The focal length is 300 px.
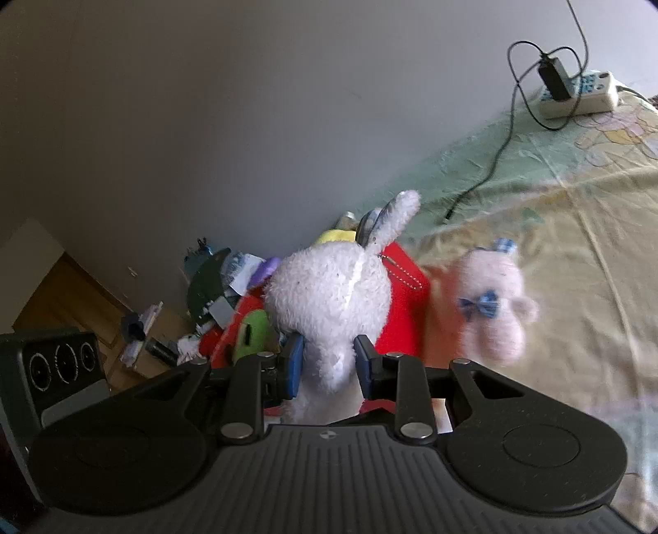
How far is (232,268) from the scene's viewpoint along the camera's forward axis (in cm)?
93.2

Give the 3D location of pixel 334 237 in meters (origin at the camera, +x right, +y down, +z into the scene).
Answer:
(0.004, -0.030, 0.325)

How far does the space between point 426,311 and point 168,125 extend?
0.90 meters

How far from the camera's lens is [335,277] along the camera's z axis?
5.32 inches

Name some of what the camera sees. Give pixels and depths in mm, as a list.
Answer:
- white fluffy rabbit plush (329, 296): 131 mm
- cluttered wooden shelf (144, 329): 1185 mm
- red box (399, 312): 326 mm

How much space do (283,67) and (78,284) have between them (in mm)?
2572

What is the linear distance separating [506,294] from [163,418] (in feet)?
0.90

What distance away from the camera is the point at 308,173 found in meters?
0.80

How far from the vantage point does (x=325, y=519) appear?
34 mm

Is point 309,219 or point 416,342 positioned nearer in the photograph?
point 416,342

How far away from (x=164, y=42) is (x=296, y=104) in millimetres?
444

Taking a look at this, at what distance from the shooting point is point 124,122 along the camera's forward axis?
0.81m

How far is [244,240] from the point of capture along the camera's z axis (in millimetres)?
1081

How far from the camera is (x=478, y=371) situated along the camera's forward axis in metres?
0.08

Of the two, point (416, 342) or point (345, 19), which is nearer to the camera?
point (416, 342)

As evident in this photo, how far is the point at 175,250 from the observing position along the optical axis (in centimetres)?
128.2

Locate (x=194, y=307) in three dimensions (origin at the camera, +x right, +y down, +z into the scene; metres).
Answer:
(-0.453, 0.137, 0.938)

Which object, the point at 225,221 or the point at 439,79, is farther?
the point at 225,221
